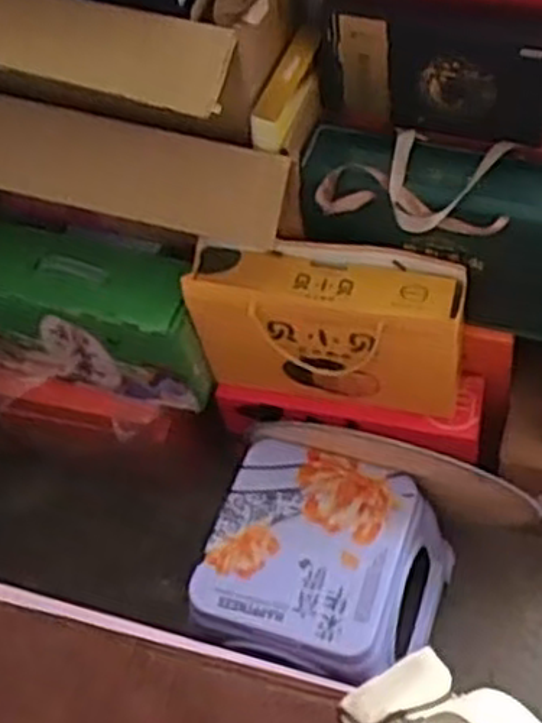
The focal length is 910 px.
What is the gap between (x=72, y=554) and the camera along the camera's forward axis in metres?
1.52

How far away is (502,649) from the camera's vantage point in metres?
1.38

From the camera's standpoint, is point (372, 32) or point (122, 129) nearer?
point (372, 32)

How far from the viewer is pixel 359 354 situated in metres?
1.21

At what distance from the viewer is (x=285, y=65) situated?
3.367ft

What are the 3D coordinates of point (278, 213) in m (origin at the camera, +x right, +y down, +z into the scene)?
(0.009, -0.189, 1.148)

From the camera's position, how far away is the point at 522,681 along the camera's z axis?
1.35 meters

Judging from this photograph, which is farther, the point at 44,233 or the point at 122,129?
the point at 44,233

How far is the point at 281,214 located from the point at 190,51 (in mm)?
264

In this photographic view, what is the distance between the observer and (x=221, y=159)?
111.4 cm

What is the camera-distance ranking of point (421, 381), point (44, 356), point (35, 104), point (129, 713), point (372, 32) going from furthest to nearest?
1. point (44, 356)
2. point (421, 381)
3. point (35, 104)
4. point (372, 32)
5. point (129, 713)

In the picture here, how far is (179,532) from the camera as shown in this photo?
1544 mm

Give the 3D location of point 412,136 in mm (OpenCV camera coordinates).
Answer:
(176, -281, 1100)

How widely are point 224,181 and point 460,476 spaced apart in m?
0.47

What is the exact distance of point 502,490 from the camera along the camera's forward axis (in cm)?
117.3

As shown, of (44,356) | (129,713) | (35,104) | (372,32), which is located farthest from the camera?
(44,356)

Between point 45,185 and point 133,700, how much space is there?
0.60m

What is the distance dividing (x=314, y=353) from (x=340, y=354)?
0.04m

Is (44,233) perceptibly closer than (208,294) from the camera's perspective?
No

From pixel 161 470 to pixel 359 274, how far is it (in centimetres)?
55.5

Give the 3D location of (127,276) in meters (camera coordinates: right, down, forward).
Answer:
(-0.187, -0.116, 1.242)

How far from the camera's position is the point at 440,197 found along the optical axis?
107.0 cm

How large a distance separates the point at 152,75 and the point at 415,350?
492 mm
